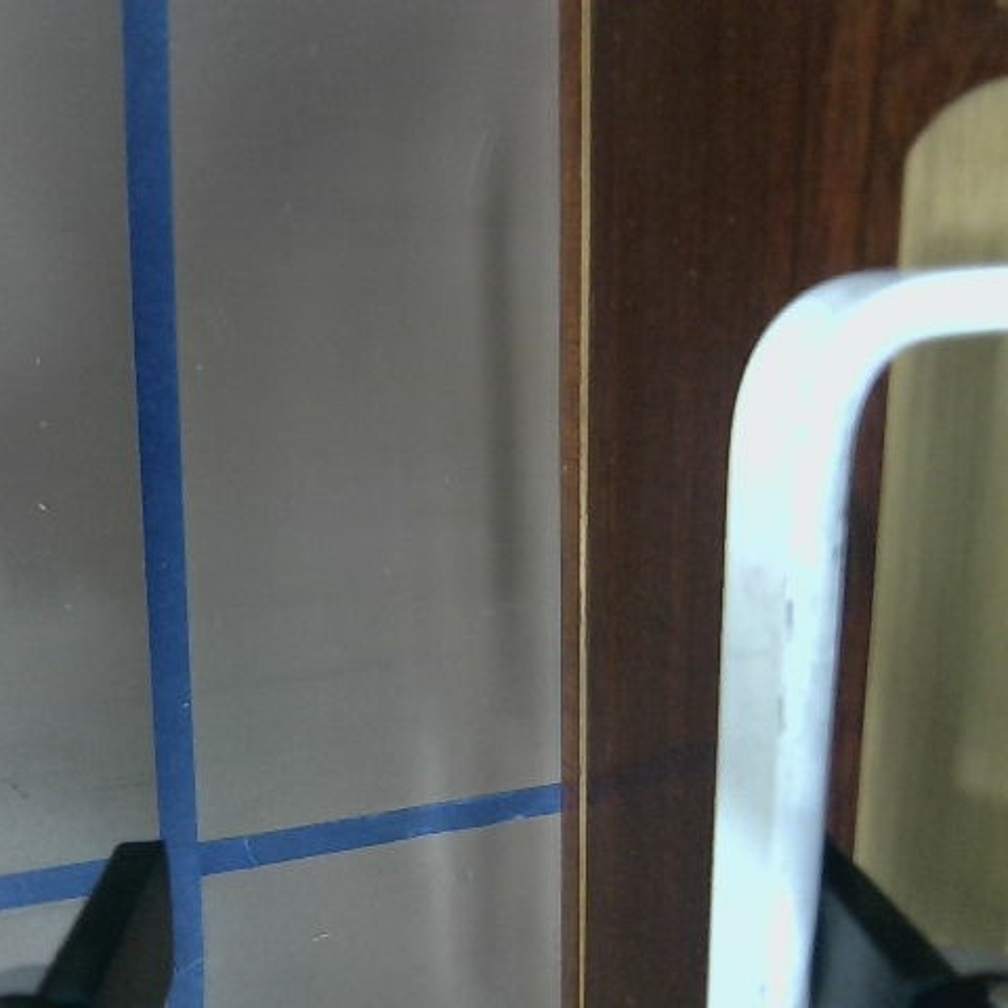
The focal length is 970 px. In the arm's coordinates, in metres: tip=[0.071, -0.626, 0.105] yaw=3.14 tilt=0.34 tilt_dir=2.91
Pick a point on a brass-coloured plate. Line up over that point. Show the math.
Brass-coloured plate: at (967, 528)
Spot straight below the gripper: (301, 653)
Gap right in the image: about 0.067 m
Gap up in the image: about 0.055 m
Image right, in the arm's axes = (cos(yaw), sin(yaw)) = (cos(3.14), sin(3.14)) = (-1.000, 0.002)
Image up, in the arm's axes = (-sin(yaw), cos(yaw)) = (-0.002, -1.000)
Move = gap right * image right + gap up * image up = 0.067 * (-1.000, 0.002) + 0.055 * (-0.002, -1.000) = (-0.067, -0.055) m
New position = tip + move = (0.071, -0.626) + (-0.067, -0.055) = (0.004, -0.681) m
Length of the move = sqrt((-0.067)^2 + (-0.055)^2) = 0.087 m
Lined up to begin with (within 0.02 m)? 0.087 >= 0.02, so no
